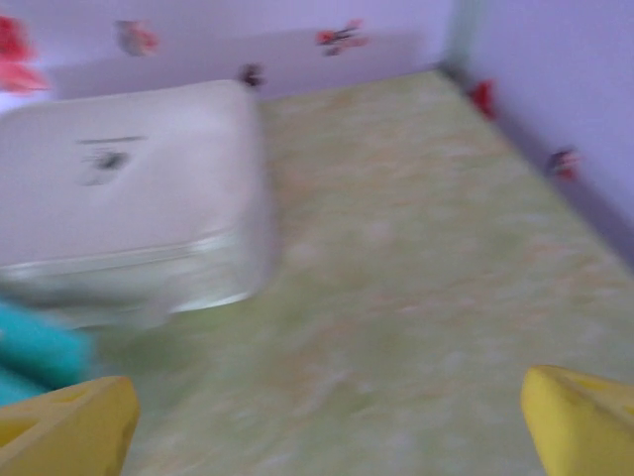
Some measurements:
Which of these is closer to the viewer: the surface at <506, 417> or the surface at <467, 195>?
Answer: the surface at <506, 417>
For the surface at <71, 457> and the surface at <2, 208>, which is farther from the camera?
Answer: the surface at <2, 208>
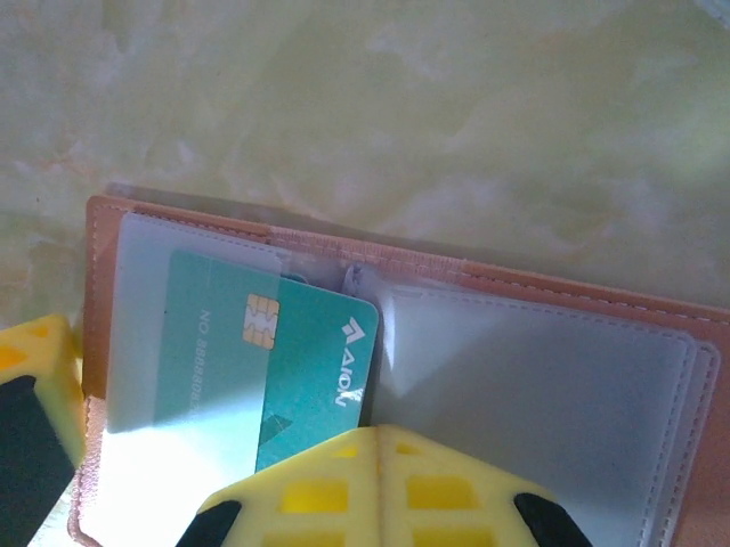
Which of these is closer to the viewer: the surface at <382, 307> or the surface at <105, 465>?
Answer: the surface at <382, 307>
